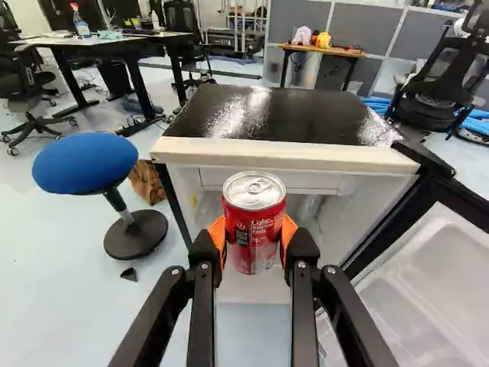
(1) If the fridge @ <386, 213> were shoved to the right across the picture, would it head toward the edge or the middle?
Solution: the edge
(2) If the photo were rotated 360 degrees, which side would the fridge @ <386, 213> end up on, left or right?
Solution: right
